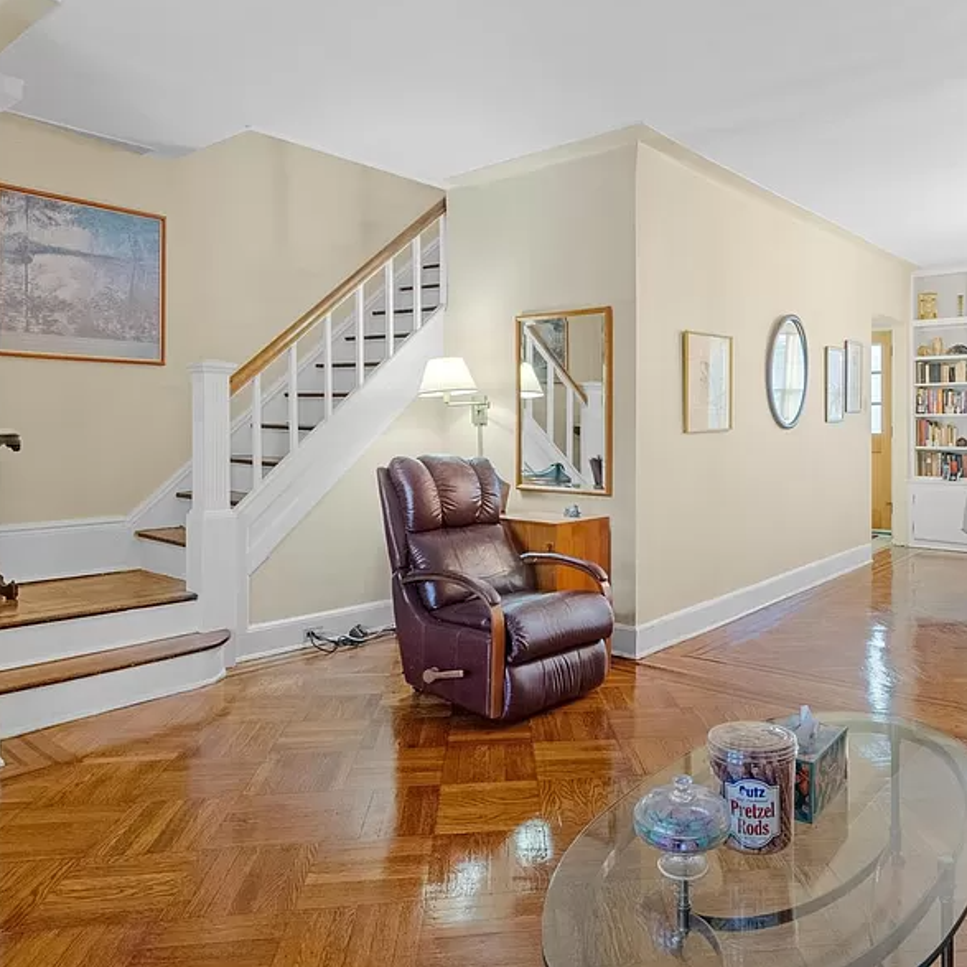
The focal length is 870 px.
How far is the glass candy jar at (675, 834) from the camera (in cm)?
162.1
